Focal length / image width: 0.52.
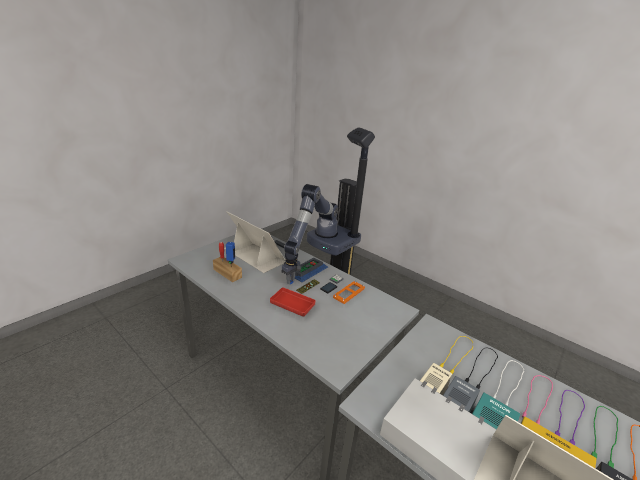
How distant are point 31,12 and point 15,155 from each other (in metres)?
0.899

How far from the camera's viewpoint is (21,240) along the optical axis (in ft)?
8.147

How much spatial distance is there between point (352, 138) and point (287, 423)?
181.8 cm

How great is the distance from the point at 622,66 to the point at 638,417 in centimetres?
236.0

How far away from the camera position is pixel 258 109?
3.656 metres

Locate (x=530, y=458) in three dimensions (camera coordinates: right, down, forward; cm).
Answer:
(67.6, 70.1, 109.4)

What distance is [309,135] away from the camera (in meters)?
4.041

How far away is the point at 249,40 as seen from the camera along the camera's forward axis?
3.293 m

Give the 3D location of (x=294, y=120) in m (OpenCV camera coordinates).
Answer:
(-0.307, -1.440, 4.110)

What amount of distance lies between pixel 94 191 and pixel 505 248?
347.2 cm

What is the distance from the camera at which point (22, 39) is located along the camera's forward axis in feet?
6.970

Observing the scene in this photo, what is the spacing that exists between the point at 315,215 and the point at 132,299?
226.6cm

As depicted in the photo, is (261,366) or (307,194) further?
(261,366)

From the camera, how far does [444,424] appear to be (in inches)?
46.92

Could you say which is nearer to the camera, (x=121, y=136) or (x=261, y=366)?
(x=261, y=366)

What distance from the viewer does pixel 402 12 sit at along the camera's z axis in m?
2.927

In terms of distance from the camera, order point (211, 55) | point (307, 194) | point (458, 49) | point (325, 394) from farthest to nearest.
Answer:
point (211, 55)
point (458, 49)
point (325, 394)
point (307, 194)

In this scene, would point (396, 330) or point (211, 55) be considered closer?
point (396, 330)

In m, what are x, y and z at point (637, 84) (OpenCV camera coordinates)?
(2.000, -0.980, 2.148)

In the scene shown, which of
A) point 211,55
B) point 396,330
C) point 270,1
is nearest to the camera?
point 396,330

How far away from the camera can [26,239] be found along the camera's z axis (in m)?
2.504

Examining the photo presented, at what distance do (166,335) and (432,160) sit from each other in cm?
276.2

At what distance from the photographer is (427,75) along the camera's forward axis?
295.5 centimetres
